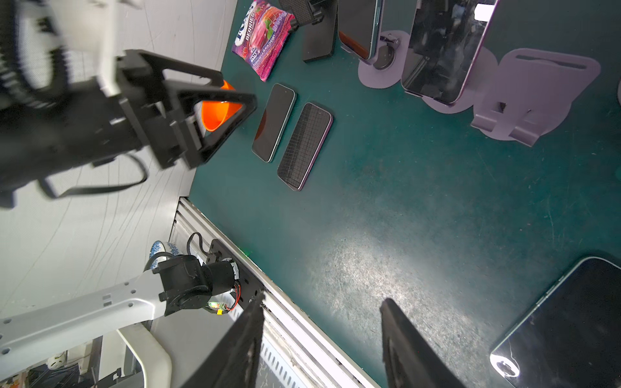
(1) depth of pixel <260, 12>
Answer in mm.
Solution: 473 millimeters
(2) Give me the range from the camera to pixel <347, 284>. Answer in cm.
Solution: 34.6 centimeters
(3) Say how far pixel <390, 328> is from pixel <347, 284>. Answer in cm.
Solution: 28.6 centimeters
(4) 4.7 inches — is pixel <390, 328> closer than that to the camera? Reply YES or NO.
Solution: YES
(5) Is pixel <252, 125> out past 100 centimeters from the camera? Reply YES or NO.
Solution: NO
